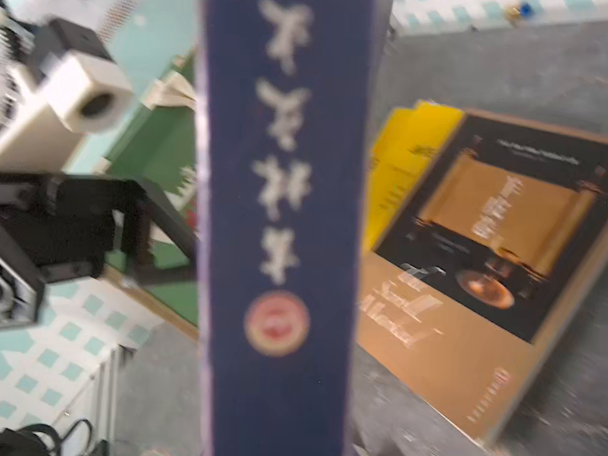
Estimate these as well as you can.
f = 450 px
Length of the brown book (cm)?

Looks like 20.8 centimeters.

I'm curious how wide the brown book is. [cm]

Just about 14.3 centimeters.

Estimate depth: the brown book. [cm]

Its depth is about 31.5 centimeters.

